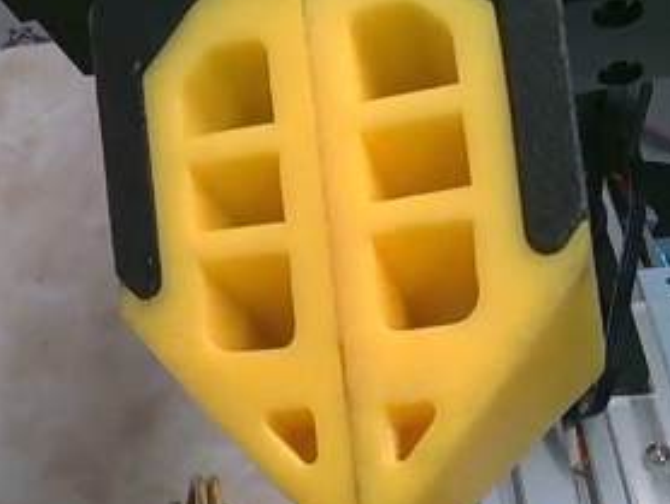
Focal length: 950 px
Prompt: Based on this photo, what's the distance between point 343,203 and point 456,336? (in mm) Answer in JSON.
Response: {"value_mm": 18}

Prompt: Based on this photo, what's the distance between point 379,288 and point 521,107? (in mm) Answer in JSON.
Response: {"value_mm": 23}

Prompt: Based on this photo, what's the distance between point 126,47 and point 172,136? (in mm) Answer in JSON.
Response: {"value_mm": 13}

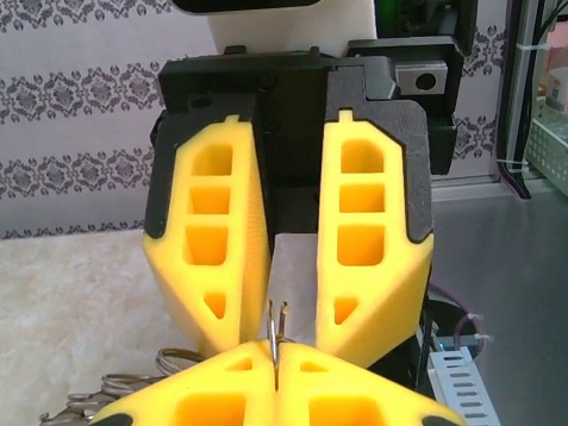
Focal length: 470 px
Prompt: Based on this photo, what's the distance between point 55,211 and point 36,304? (in mm) Answer in JSON.
Response: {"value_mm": 240}

Prompt: Based on this photo, what's the distance between point 553,16 and point 260,393? (in mm) Answer in JSON.
Response: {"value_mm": 683}

Prompt: Based on this photo, what's the distance between point 482,155 and point 236,8? (in mm) Answer in JSON.
Response: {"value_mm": 685}

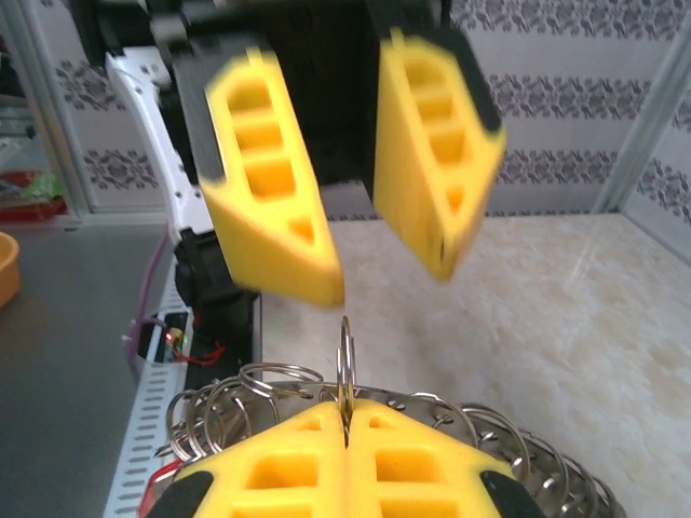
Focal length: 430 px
Prompt: Based on this photo, what's the distance between point 120,49 and point 537,222? (in mm) Answer in JSON.
Response: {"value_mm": 703}

Prompt: Based on this photo, what's the distance between point 603,440 and point 504,344? (in mm) Answer in JSON.
Response: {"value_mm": 144}

Prompt: Based on this photo, what's the distance between point 561,242 and point 313,310? (in mm) Answer in JSON.
Response: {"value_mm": 470}

